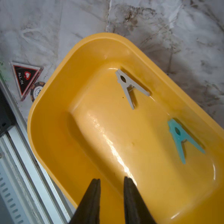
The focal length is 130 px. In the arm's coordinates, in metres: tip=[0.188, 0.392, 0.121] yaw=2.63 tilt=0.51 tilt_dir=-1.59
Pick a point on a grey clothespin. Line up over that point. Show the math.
Grey clothespin: at (127, 86)
Where the gripper would land: (130, 147)
Error right in the picture ≈ -0.004 m
Error up in the picture ≈ 0.084 m
Picture right, in the arm's axes = (cos(yaw), sin(yaw)) = (cos(2.63), sin(2.63)) = (-0.872, 0.490)
Picture up, in the arm's axes = (-sin(yaw), cos(yaw)) = (-0.490, -0.872)
Move = error right × picture right + error up × picture up = -0.004 × (-0.872, 0.490) + 0.084 × (-0.490, -0.872) = (-0.038, -0.075) m
New position = tip + move = (0.188, 0.392) + (-0.038, -0.075) = (0.150, 0.317) m
Length of the move = √((-0.038)² + (-0.075)²) = 0.084 m
Lined up before the move (within 0.02 m)? 0.084 ≥ 0.02, so no
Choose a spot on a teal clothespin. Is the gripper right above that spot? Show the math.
Teal clothespin: at (183, 139)
Where the gripper would land: (130, 147)
Error right in the picture ≈ 0.071 m
Error up in the picture ≈ 0.017 m
Picture right, in the arm's axes = (cos(yaw), sin(yaw)) = (cos(2.63), sin(2.63)) = (-0.872, 0.490)
Picture up, in the arm's axes = (-sin(yaw), cos(yaw)) = (-0.490, -0.872)
Move = error right × picture right + error up × picture up = 0.071 × (-0.872, 0.490) + 0.017 × (-0.490, -0.872) = (-0.070, 0.020) m
New position = tip + move = (0.188, 0.392) + (-0.070, 0.020) = (0.118, 0.412) m
Length of the move = √((-0.070)² + 0.020²) = 0.073 m
Lined up (within 0.02 m)? 0.073 ≥ 0.02, so no
